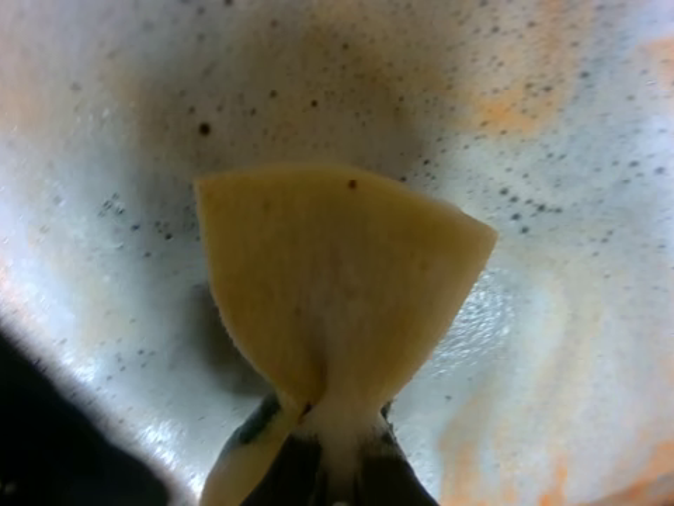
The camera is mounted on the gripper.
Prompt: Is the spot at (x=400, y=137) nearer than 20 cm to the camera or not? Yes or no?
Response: yes

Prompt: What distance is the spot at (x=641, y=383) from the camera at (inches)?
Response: Depth: 5.7 in.

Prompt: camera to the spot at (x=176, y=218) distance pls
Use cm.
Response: Around 10.6 cm.

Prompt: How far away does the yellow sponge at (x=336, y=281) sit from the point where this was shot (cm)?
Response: Roughly 8.7 cm.

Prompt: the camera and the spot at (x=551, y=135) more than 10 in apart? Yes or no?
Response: no

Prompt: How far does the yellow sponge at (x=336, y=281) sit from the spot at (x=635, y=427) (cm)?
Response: Somewhere around 13.2 cm.

